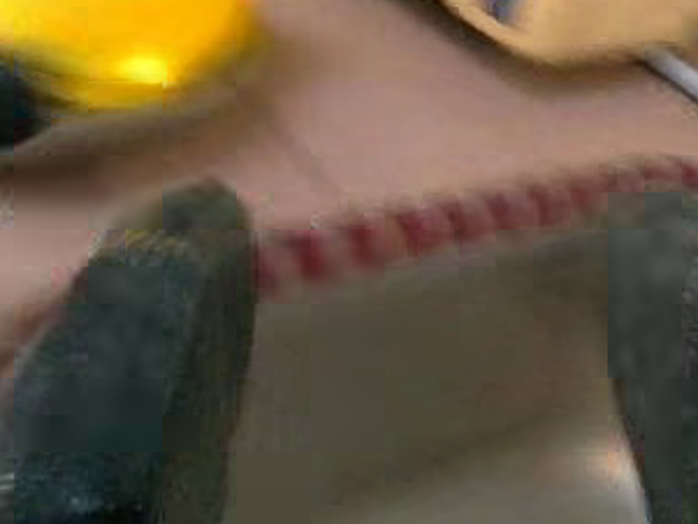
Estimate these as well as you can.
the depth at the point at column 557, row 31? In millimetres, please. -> 361mm
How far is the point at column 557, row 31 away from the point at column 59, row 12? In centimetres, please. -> 19.2cm
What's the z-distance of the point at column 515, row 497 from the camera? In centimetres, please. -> 39.9cm
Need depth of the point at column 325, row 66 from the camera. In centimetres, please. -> 37.5cm
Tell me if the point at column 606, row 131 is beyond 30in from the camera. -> no
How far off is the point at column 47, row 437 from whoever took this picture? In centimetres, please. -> 6.2cm
